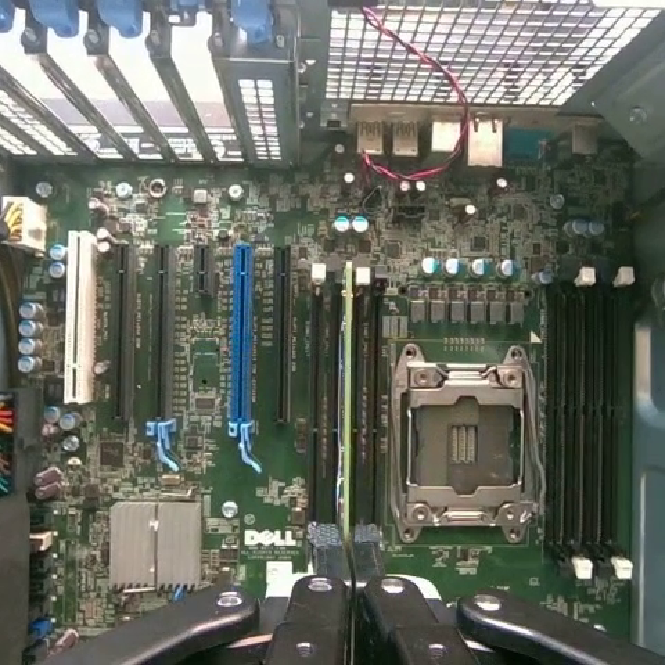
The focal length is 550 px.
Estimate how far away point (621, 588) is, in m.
0.289
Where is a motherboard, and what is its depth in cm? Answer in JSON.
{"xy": [268, 353], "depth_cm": 28.7}
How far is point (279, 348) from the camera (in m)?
0.285
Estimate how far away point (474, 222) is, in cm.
29.2
